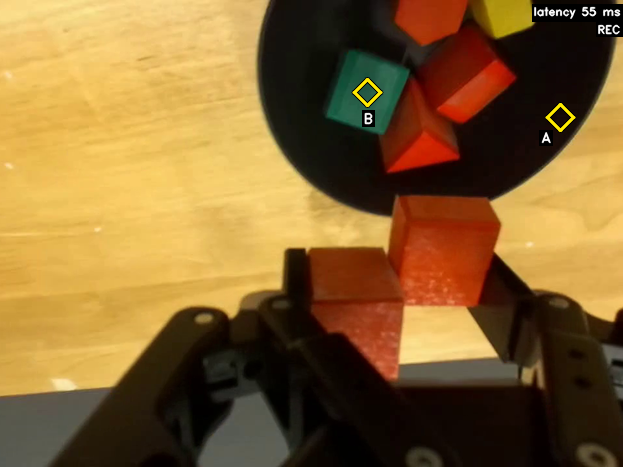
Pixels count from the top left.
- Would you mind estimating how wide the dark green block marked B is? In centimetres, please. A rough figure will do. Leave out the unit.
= 4
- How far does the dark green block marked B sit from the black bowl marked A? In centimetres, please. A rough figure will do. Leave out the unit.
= 11
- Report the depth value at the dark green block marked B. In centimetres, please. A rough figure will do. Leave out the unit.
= 27
